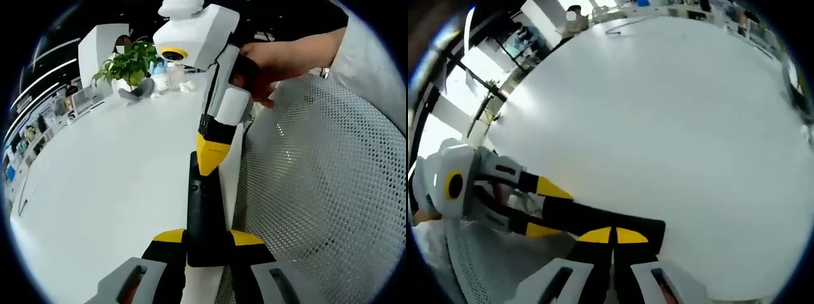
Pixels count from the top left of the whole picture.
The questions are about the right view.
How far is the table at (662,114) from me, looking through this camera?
16.3 centimetres.
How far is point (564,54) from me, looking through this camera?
41.1 centimetres.
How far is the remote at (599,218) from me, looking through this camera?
12.9 centimetres.
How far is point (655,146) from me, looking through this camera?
15.1 centimetres.
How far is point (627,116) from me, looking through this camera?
17.9 centimetres.
